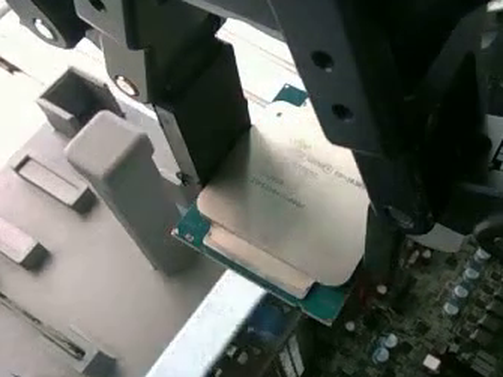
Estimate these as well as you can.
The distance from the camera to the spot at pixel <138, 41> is 4.1 inches.
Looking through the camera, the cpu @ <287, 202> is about 5.6 inches away.
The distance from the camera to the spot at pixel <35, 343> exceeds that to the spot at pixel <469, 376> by 2.3 inches.
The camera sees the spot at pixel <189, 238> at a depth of 5.7 inches.
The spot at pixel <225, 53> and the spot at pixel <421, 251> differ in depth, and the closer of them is the spot at pixel <225, 53>.
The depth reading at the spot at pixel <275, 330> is 9.6 inches.
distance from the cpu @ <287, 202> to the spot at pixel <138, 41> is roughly 2.2 inches
